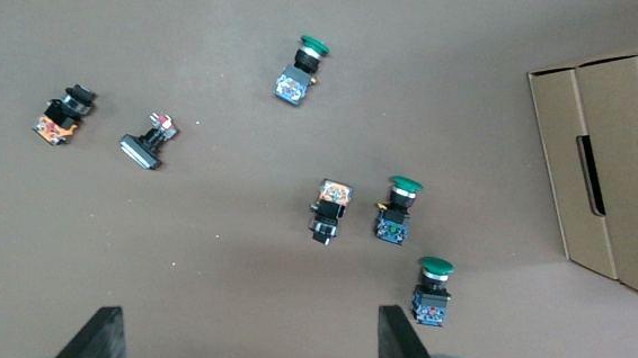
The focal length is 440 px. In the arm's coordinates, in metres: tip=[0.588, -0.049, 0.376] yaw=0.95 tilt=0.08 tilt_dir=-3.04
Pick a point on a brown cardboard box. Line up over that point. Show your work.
Brown cardboard box: pixel (586, 99)
Where the gripper would land: (284, 194)
Error right in the picture ≈ 0.308 m
Error up in the picture ≈ 0.104 m
Picture right, in the arm's axes = (cos(yaw), sin(yaw)) = (cos(0.95), sin(0.95)) = (0.582, 0.813)
Picture up, in the arm's axes = (-sin(yaw), cos(yaw)) = (-0.813, 0.582)
Move = error right × picture right + error up × picture up = 0.308 × (0.582, 0.813) + 0.104 × (-0.813, 0.582) = (0.095, 0.311) m
New position = tip + move = (0.588, -0.049) + (0.095, 0.311) = (0.683, 0.262) m
Length of the move = √(0.095² + 0.311²) = 0.325 m
Lined up to begin with (within 0.02 m)? 0.325 ≥ 0.02, so no
